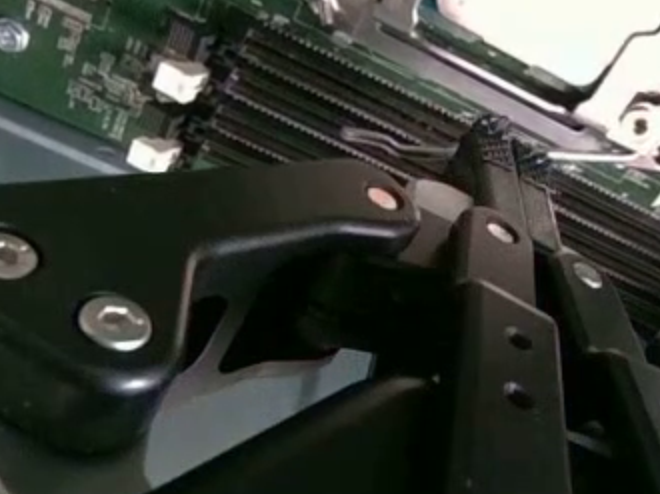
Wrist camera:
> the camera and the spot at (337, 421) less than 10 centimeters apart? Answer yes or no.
yes
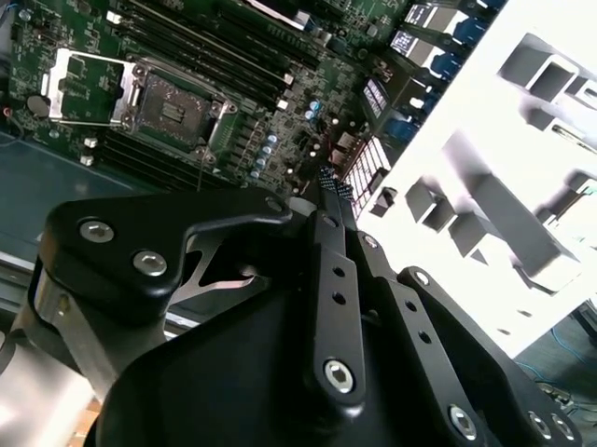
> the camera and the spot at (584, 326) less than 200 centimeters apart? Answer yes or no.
yes
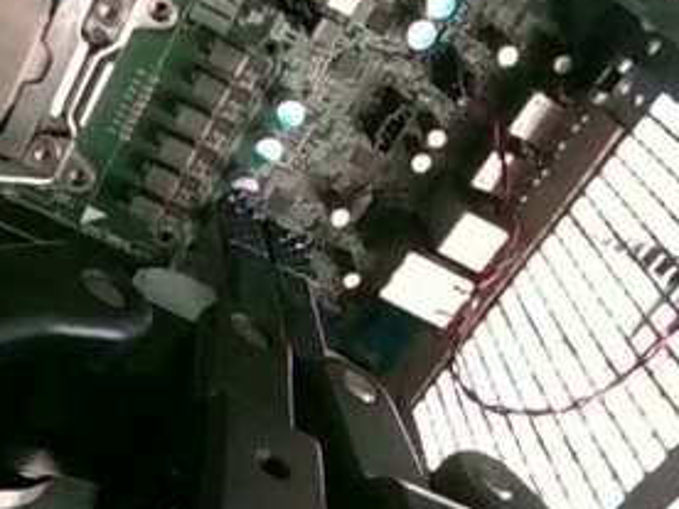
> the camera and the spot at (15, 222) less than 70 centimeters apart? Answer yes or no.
yes
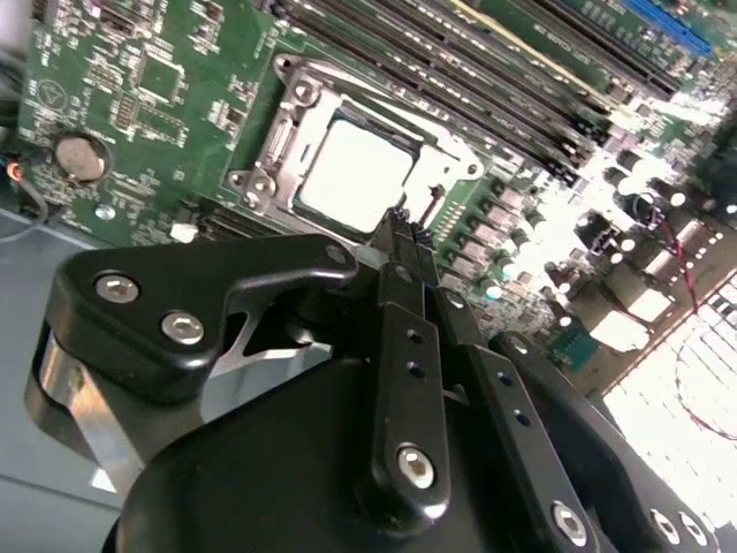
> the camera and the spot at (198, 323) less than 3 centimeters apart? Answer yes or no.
no
